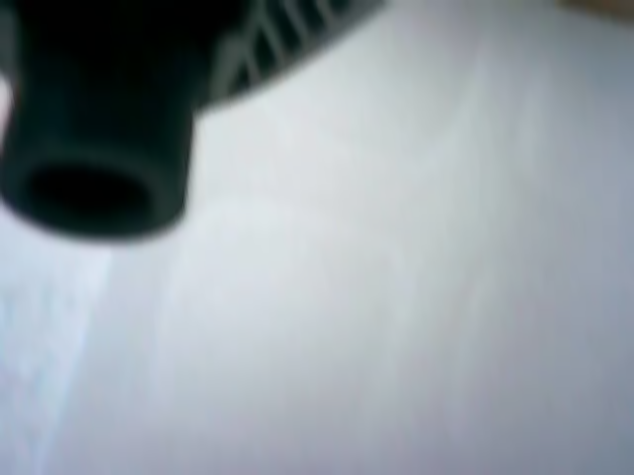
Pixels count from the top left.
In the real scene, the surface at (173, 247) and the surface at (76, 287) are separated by 55 millimetres, point to point.
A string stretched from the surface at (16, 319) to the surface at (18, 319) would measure 1 millimetre.
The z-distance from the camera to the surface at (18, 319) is 240 millimetres.
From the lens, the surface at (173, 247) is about 239 millimetres away.
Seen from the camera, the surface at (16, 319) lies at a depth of 240 millimetres.
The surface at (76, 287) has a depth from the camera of 239 millimetres.
